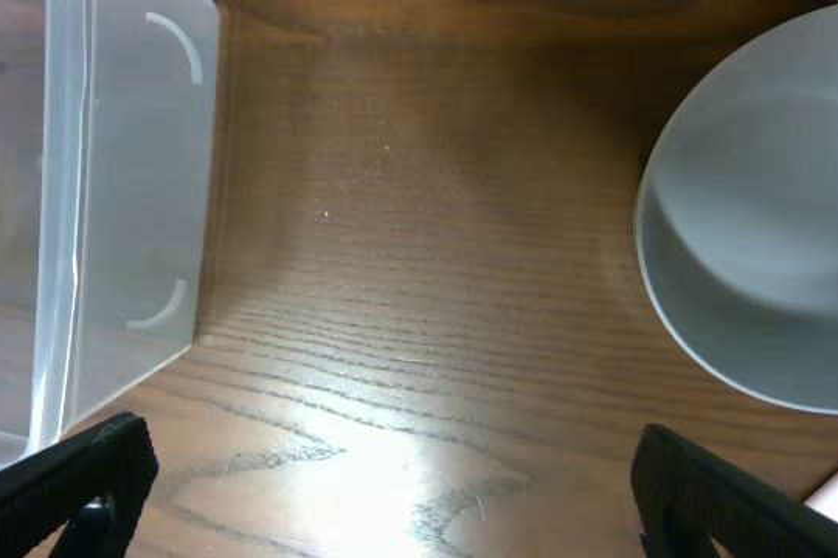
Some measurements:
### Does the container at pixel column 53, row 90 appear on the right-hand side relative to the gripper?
nope

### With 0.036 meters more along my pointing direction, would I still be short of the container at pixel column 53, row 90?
yep

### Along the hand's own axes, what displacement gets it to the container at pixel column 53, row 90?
0.097 meters left; 0.060 meters up; 0.083 meters forward

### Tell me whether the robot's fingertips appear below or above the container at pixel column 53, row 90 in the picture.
below

